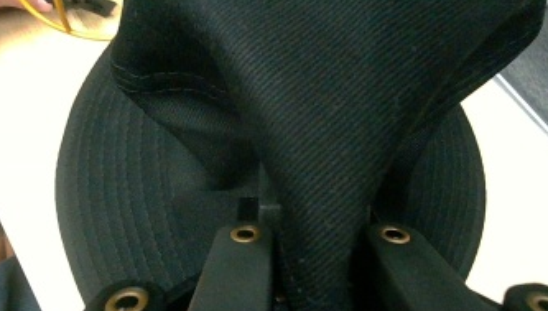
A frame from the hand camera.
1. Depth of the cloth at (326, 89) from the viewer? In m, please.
0.067 meters.
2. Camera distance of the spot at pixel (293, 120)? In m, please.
0.067 meters.
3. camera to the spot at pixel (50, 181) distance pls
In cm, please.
38.9 centimeters.
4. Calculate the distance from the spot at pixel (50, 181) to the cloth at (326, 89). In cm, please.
41.7 centimeters.
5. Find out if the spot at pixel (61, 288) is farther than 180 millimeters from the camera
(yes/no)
Yes.
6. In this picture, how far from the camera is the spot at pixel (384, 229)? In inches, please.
3.2 inches.
